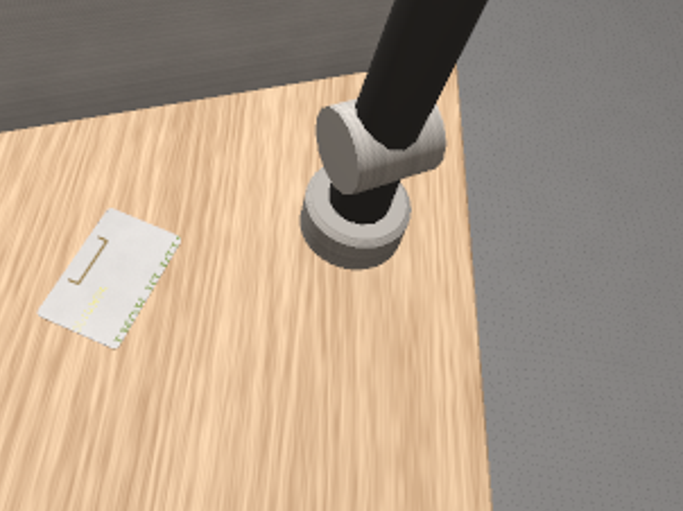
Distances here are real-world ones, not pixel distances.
From the spot at [59, 28] to the spot at [105, 297] it is 0.169 m.
From where the picture was taken, the spot at [116, 118] is about 0.570 m away.
Seen from the camera, the card near [109, 279] lies at a depth of 0.504 m.
In camera coordinates, the spot at [91, 272] has a depth of 0.504 m.
Depth-wise, of the spot at [150, 114] and the spot at [59, 28], the nearer is the spot at [59, 28].
Measured from the camera, the spot at [351, 229] is 0.514 m away.
